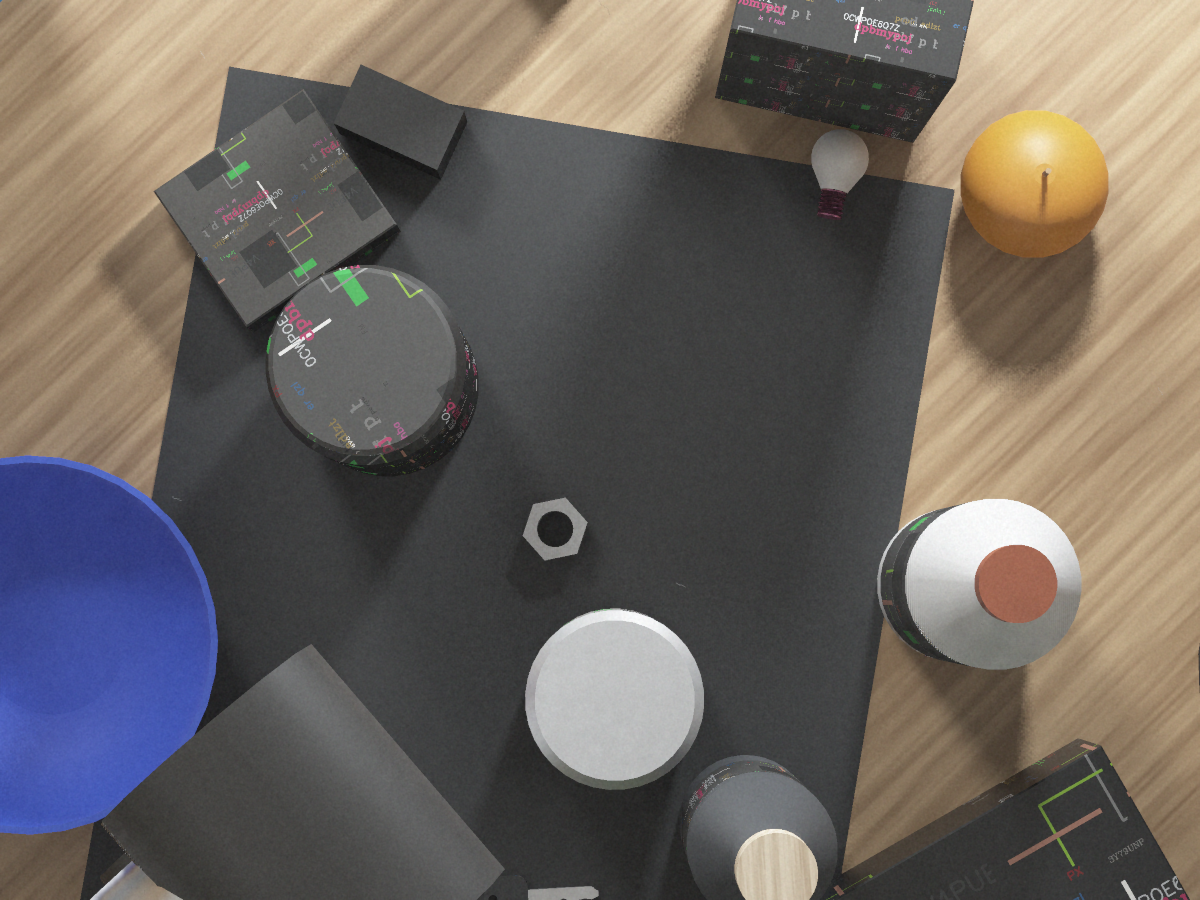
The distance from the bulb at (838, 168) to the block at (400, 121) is 0.20 meters.
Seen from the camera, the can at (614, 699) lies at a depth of 1.16 meters.
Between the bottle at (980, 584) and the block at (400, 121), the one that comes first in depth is the bottle.
